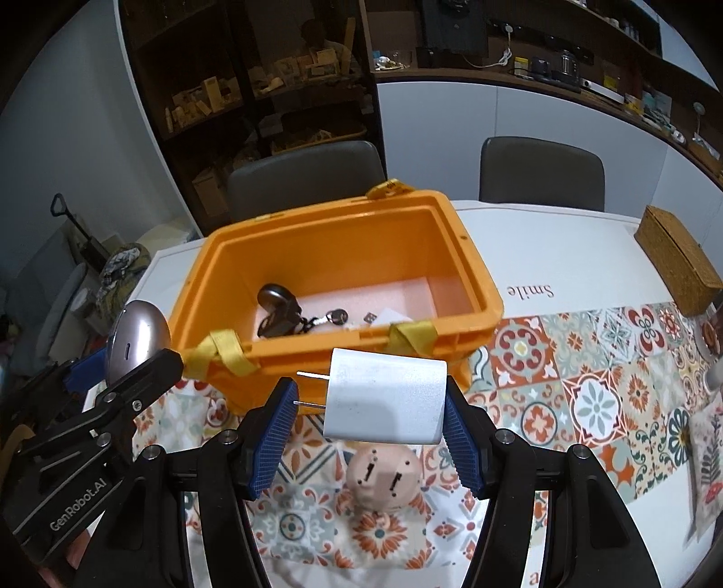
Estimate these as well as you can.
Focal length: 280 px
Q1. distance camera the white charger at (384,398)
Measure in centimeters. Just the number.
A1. 10.0

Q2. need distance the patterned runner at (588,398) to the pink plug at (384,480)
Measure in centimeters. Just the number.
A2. 26.9

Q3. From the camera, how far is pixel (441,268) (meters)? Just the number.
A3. 0.293

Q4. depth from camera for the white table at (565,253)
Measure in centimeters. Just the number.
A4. 40.9

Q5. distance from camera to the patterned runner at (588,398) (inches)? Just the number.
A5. 10.1

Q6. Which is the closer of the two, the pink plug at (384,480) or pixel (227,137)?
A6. pink plug at (384,480)

